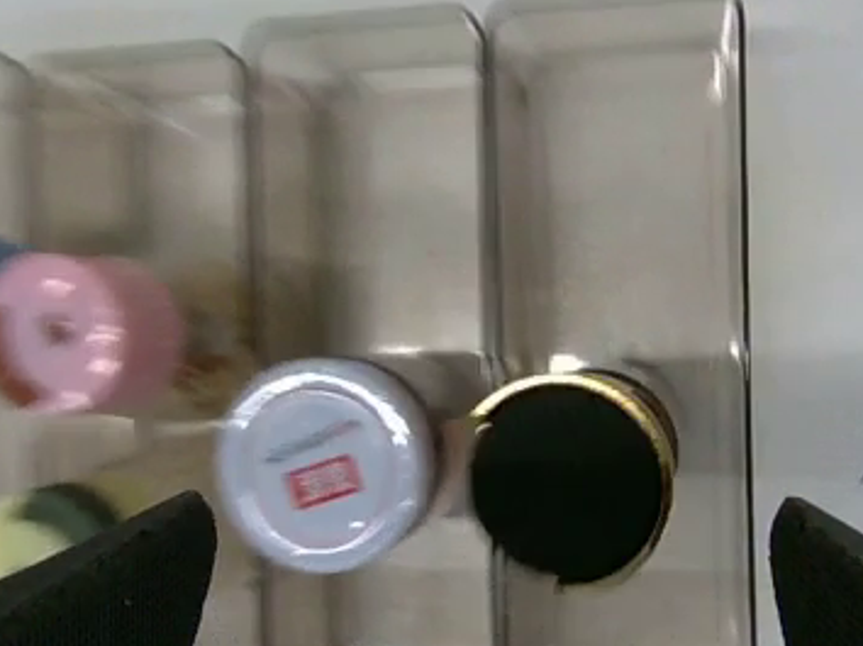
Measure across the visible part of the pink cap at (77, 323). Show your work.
True size ≈ 4.2 cm
Endpoints: (75, 409), (80, 258)
Size in the image = √((80 − 75)² + (409 − 258)²) = 151 px
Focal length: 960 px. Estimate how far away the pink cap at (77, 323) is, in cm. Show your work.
Distance = focal length × true size / size in the image = 960 × 4.2 / 151 = 26.7 cm
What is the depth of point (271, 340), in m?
0.358
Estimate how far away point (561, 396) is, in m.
0.179
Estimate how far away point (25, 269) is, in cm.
26.5
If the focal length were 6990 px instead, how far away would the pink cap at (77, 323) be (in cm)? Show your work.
Distance = focal length × true size / size in the image = 6990 × 4.2 / 151 = 194.4 cm
